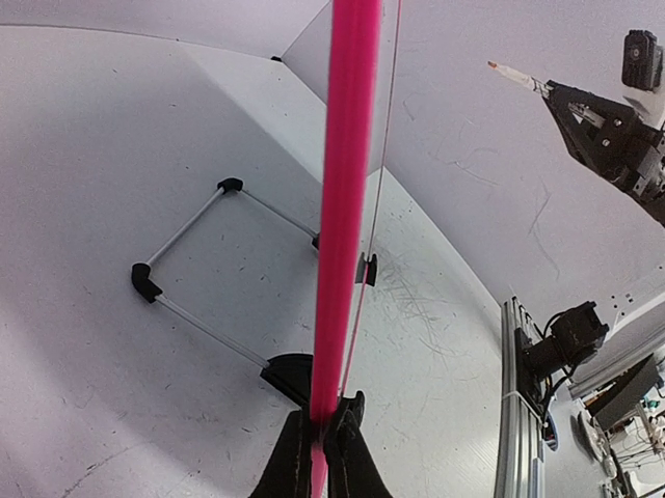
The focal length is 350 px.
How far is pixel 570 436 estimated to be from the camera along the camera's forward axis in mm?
506

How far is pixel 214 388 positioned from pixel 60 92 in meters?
0.274

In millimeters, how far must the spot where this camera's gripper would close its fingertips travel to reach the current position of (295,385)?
132

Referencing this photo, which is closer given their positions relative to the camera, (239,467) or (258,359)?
(239,467)

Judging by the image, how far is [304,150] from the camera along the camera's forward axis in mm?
478

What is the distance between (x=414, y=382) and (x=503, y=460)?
0.178m

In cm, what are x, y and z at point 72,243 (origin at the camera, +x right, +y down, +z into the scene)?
(-15.0, 0.0, 17.5)

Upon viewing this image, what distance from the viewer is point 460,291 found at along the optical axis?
0.551 metres

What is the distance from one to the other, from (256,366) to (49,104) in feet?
0.869

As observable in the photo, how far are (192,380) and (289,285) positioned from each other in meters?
0.124

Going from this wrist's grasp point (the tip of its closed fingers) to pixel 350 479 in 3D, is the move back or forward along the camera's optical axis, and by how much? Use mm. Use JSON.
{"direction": "back", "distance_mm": 33}

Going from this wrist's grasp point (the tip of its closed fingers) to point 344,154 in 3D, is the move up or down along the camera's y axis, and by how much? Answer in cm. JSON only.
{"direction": "up", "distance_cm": 6.4}

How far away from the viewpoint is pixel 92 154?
223 millimetres

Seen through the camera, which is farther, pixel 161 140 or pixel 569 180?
pixel 569 180

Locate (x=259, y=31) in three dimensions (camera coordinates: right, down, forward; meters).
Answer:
(-0.127, -0.417, 0.608)

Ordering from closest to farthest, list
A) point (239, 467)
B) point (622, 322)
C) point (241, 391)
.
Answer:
1. point (239, 467)
2. point (241, 391)
3. point (622, 322)

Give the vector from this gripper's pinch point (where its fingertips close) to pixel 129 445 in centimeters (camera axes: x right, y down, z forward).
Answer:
(-9.4, 4.6, 4.0)

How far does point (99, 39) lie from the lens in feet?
1.007

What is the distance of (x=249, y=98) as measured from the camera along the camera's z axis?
472 millimetres

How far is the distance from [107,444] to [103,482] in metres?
0.019

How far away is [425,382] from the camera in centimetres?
32.7

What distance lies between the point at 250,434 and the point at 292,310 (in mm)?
108

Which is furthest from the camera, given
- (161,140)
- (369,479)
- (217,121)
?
(217,121)

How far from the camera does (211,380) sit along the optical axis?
0.621 ft

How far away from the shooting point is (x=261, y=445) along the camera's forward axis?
181mm

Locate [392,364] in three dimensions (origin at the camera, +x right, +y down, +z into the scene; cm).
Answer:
(6.4, 11.4, 31.2)

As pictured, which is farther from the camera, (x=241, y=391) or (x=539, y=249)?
(x=539, y=249)
